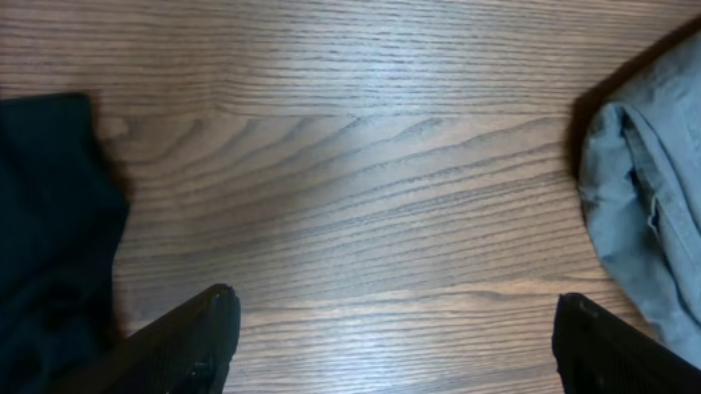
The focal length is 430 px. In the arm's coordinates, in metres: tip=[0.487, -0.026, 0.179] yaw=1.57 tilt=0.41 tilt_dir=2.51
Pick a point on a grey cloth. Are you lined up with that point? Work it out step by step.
Grey cloth: at (700, 181)
Where the gripper would land: (325, 171)
Offset right in the image ≈ 0.245 m
Offset up in the image ≈ -0.008 m
Image right, in the arm's axes = (cos(yaw), sin(yaw)) = (cos(1.57), sin(1.57)) = (0.001, 1.000)
Image up, in the arm's axes = (-sin(yaw), cos(yaw)) = (-1.000, 0.001)
Move = offset right × image right + offset up × image up = 0.245 × (0.001, 1.000) + (-0.008) × (-1.000, 0.001) = (0.008, 0.245) m
New position = tip + move = (0.487, -0.026) + (0.008, 0.245) = (0.495, 0.219) m
Length of the move = √(0.008² + 0.245²) = 0.245 m
Lined up (within 0.02 m)? 0.245 ≥ 0.02, so no
